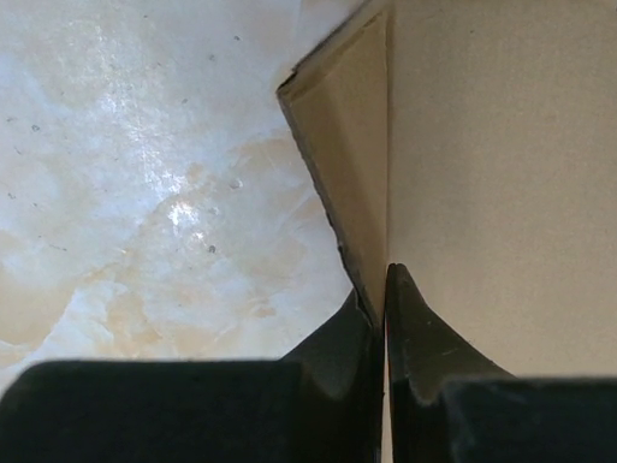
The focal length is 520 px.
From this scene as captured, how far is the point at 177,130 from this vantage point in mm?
148

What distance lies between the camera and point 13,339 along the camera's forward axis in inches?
7.44

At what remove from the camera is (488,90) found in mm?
136

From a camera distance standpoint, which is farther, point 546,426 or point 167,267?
point 167,267

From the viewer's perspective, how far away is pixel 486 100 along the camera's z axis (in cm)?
13.8

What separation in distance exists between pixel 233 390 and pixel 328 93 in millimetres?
109

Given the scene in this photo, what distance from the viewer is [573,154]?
0.14 metres

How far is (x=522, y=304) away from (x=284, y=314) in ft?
0.27

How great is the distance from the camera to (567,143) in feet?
0.47

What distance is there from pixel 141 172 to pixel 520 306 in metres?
0.13

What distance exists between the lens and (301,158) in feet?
0.49

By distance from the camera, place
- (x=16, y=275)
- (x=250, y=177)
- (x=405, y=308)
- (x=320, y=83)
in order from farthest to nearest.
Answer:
(x=16, y=275), (x=250, y=177), (x=320, y=83), (x=405, y=308)

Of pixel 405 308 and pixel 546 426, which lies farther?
pixel 405 308

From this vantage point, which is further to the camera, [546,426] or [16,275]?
[16,275]

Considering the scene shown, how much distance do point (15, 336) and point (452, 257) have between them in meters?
0.15

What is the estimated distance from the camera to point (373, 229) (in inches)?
6.16

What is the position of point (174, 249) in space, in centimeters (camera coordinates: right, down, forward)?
(-4.0, 0.5, 16.8)

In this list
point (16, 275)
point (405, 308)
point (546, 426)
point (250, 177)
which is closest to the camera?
point (546, 426)

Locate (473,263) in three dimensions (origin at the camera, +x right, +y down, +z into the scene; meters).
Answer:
(0.054, 0.011, 0.166)

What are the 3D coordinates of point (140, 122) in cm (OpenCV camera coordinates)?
(-4.5, -3.0, 14.7)

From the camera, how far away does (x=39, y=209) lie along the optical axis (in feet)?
0.53

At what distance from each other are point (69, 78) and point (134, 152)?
2.4cm

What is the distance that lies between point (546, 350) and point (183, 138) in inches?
5.75
